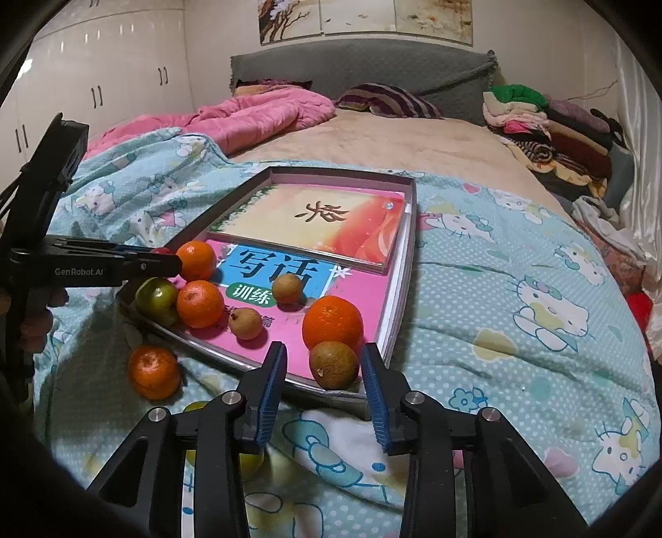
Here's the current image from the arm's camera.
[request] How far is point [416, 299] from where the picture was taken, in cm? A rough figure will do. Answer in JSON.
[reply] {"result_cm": 20}
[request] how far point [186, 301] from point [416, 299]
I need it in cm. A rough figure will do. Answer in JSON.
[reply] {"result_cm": 18}
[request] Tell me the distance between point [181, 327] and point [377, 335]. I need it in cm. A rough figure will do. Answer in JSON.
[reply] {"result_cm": 15}
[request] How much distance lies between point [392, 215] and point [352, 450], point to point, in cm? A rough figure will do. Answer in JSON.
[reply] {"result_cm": 24}
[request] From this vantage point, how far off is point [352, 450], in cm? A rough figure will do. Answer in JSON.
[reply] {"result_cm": 10}
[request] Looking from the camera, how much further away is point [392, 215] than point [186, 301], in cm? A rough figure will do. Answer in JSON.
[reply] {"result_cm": 11}
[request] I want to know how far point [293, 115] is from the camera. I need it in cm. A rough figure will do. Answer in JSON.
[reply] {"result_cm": 79}
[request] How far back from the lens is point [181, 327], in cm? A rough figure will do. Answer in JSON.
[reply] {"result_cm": 18}
